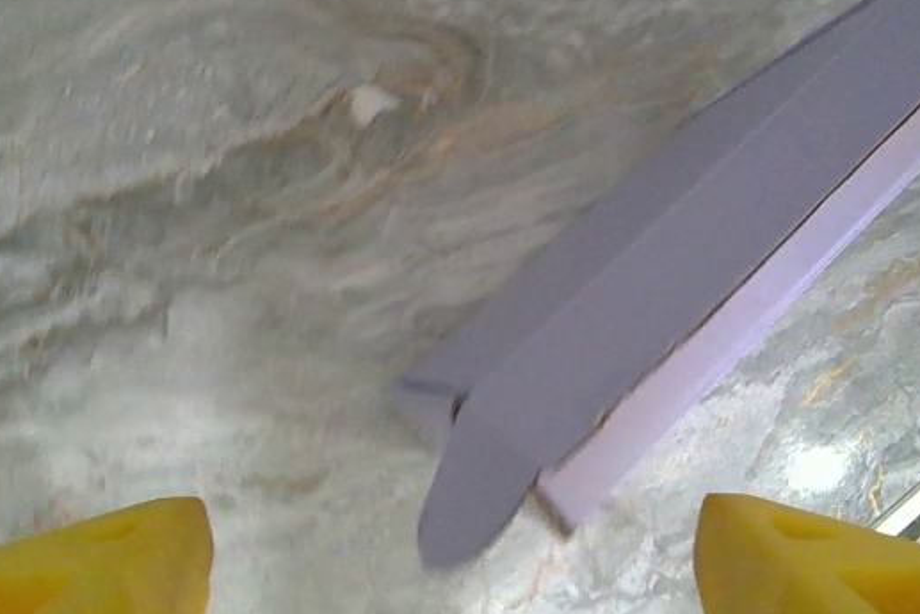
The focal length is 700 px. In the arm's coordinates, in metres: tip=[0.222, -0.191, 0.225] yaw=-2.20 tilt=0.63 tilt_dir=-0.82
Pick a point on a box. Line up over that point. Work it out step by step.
Box: pixel (718, 239)
Going straight down, the gripper lands at: (384, 440)
Error right in the picture ≈ 0.077 m
Error up in the picture ≈ 0.057 m
Picture right, in the arm's axes = (cos(yaw), sin(yaw)) = (cos(-2.20), sin(-2.20)) = (-0.589, -0.808)
Picture up, in the arm's axes = (-sin(yaw), cos(yaw)) = (0.808, -0.589)
Move = error right · picture right + error up · picture up = 0.077 · (-0.589, -0.808) + 0.057 · (0.808, -0.589) = (0.001, -0.096) m
Target = tip + move = (0.222, -0.191) + (0.001, -0.096) = (0.223, -0.287) m
Distance to move = √(0.001² + (-0.096)²) = 0.096 m
Lined up before the move (within 0.02 m)? 0.096 ≥ 0.02, so no
